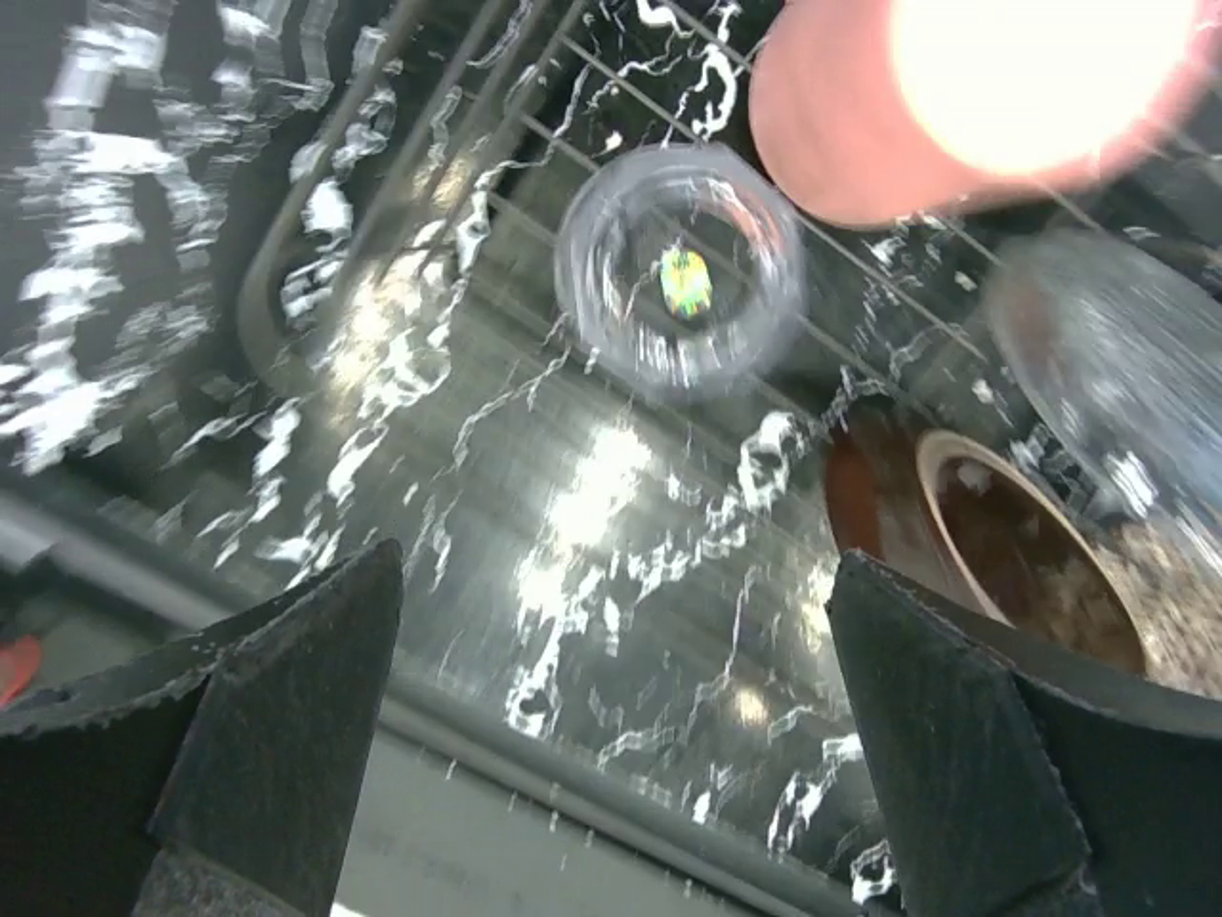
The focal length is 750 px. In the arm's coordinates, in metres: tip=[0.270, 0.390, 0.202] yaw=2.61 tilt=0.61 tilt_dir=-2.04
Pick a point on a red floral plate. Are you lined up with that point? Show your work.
Red floral plate: at (16, 667)
Spot straight below the gripper: (633, 402)
Offset right in the image ≈ -0.310 m
Offset up in the image ≈ -0.131 m
Image right, in the arm's axes = (cos(yaw), sin(yaw)) = (cos(2.61), sin(2.61)) = (-0.862, 0.507)
Image up, in the arm's axes = (-sin(yaw), cos(yaw)) = (-0.507, -0.862)
Move = offset right · image right + offset up · image up = -0.310 · (-0.862, 0.507) + (-0.131) · (-0.507, -0.862) = (0.334, -0.044) m
New position = tip + move = (0.270, 0.390) + (0.334, -0.044) = (0.604, 0.346) m
Distance to move = √(0.334² + (-0.044)²) = 0.337 m
Lined up (within 0.02 m)? 0.337 ≥ 0.02, so no
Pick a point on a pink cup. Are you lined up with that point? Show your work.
Pink cup: at (957, 98)
Spot straight below the gripper: (633, 402)
Offset right in the image ≈ 0.071 m
Offset up in the image ≈ 0.090 m
Image right, in the arm's axes = (cos(yaw), sin(yaw)) = (cos(2.61), sin(2.61)) = (-0.862, 0.507)
Image up, in the arm's axes = (-sin(yaw), cos(yaw)) = (-0.507, -0.862)
Move = offset right · image right + offset up · image up = 0.071 · (-0.862, 0.507) + 0.090 · (-0.507, -0.862) = (-0.107, -0.042) m
New position = tip + move = (0.270, 0.390) + (-0.107, -0.042) = (0.163, 0.348) m
Distance to move = √((-0.107)² + (-0.042)²) = 0.115 m
Lined up (within 0.02 m)? 0.115 ≥ 0.02, so no
